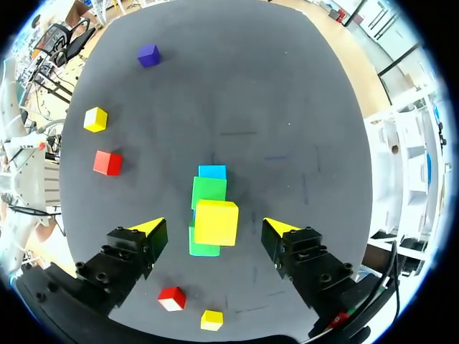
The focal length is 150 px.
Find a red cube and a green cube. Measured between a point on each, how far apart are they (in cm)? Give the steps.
Red cube: at (107, 163), depth ≈ 16.0 cm
Green cube: at (211, 189), depth ≈ 13.4 cm
Offset across the image ≈ 14.2 cm
Depth offset = 16.0 - 13.4 = 2.6 cm
Straight-line distance = sqrt(offset across the image^2 + depth offset^2) = sqrt(14.2^2 + 2.6^2) = 14.4 cm
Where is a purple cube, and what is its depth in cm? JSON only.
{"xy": [148, 56], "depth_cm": 18.2}
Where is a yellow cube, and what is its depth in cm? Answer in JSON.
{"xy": [216, 223], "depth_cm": 10.0}
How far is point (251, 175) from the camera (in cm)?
19.3
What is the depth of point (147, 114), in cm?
19.7
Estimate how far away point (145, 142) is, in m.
0.193
